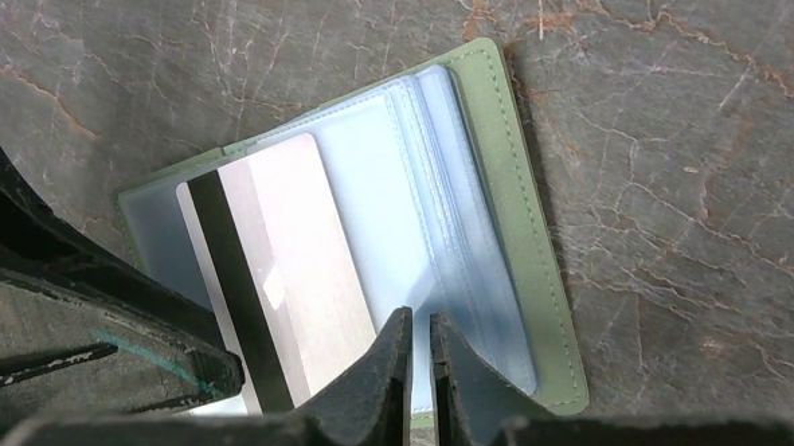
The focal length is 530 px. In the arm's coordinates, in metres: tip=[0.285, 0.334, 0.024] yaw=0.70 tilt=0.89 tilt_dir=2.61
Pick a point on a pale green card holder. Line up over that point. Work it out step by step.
Pale green card holder: pixel (476, 66)
Spot straight below the gripper: (436, 315)
Offset right in the image ≈ 0.017 m
Offset up in the image ≈ 0.070 m
Image right, in the arm's axes = (cos(yaw), sin(yaw)) = (cos(0.70), sin(0.70)) = (0.765, 0.644)
Image up, in the arm's axes = (-sin(yaw), cos(yaw)) = (-0.644, 0.765)
Move = offset right · image right + offset up · image up = 0.017 · (0.765, 0.644) + 0.070 · (-0.644, 0.765) = (-0.032, 0.064) m
New position = tip + move = (0.285, 0.334) + (-0.032, 0.064) = (0.253, 0.398) m
Length of the move = √((-0.032)² + 0.064²) = 0.072 m
Lined up before the move (within 0.02 m)? 0.072 ≥ 0.02, so no
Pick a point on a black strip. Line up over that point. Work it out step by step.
Black strip: pixel (207, 191)
Spot straight below the gripper: (436, 315)
Offset right in the image ≈ -0.071 m
Offset up in the image ≈ 0.039 m
Image right, in the arm's axes = (cos(yaw), sin(yaw)) = (cos(0.70), sin(0.70)) = (0.765, 0.644)
Image up, in the arm's axes = (-sin(yaw), cos(yaw)) = (-0.644, 0.765)
Move = offset right · image right + offset up · image up = -0.071 · (0.765, 0.644) + 0.039 · (-0.644, 0.765) = (-0.079, -0.016) m
New position = tip + move = (0.285, 0.334) + (-0.079, -0.016) = (0.206, 0.318) m
Length of the move = √((-0.079)² + (-0.016)²) = 0.081 m
Lined up before the move (within 0.02 m)? 0.081 ≥ 0.02, so no
